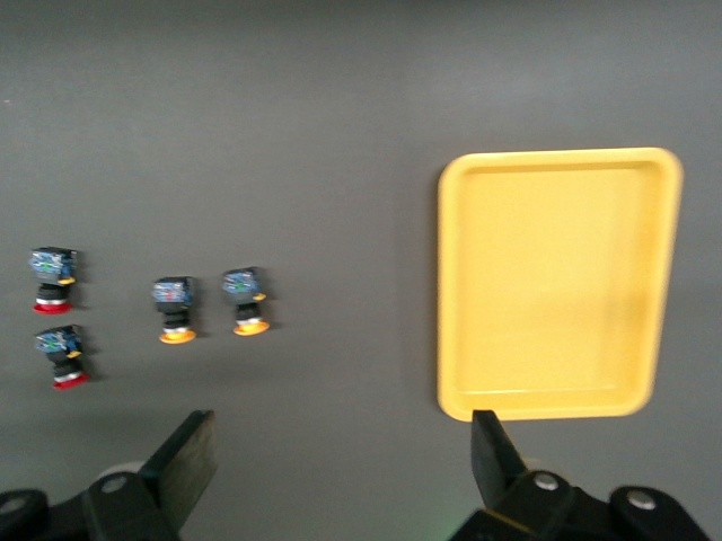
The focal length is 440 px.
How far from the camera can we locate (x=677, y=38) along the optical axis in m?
0.468

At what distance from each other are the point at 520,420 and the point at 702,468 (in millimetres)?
275

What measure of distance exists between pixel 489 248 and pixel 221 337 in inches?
14.05

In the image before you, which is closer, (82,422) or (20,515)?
(20,515)

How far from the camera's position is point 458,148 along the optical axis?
50.0cm

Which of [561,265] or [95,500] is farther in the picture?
[561,265]

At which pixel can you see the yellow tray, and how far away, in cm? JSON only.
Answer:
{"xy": [451, 338], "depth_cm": 54.1}

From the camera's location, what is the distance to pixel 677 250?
0.529 metres

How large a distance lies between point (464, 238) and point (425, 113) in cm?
15.1

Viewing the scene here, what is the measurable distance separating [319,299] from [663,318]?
43.9 cm

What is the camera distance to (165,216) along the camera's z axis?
0.525 metres

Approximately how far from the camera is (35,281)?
54.7cm

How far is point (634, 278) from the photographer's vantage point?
53.4 cm

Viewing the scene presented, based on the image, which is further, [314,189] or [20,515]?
[314,189]

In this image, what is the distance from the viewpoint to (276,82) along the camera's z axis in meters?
0.484

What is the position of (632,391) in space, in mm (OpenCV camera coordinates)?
(347, 155, 559)

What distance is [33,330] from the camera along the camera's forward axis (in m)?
0.565

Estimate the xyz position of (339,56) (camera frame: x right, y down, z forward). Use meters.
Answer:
(-0.027, -0.236, 0.476)
